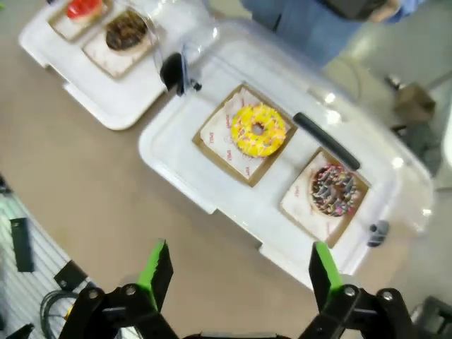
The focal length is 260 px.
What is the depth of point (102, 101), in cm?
43.7
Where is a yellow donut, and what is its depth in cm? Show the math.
Location: (255, 145)
Endpoints: (239, 111), (277, 149)
Span in the image = sqrt((277 - 239)**2 + (149 - 111)**2) = 54 px
Physical span ~ 9.2 cm
Distance = focal length * physical span / span in the image = 260 * 9.2 / 54 = 44.3 cm
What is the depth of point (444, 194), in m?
1.189
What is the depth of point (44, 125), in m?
0.432
